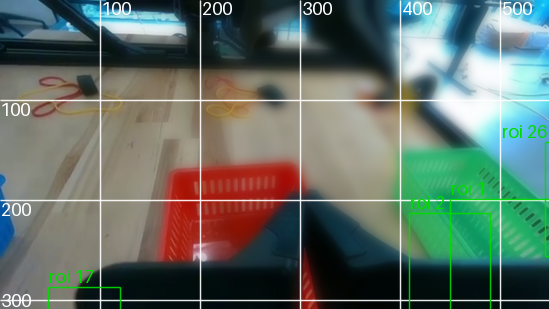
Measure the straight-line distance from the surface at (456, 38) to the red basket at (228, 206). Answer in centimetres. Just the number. 380.6
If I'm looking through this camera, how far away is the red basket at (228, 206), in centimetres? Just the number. 26.7
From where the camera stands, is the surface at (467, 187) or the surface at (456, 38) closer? surface at (467, 187)
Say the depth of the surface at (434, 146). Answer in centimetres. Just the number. 40.8
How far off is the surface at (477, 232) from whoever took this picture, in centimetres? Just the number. 29.0
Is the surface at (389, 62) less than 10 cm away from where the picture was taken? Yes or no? no
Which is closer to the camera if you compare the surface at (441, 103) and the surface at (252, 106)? surface at (252, 106)
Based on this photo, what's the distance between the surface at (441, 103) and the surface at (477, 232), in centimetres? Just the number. 254.1
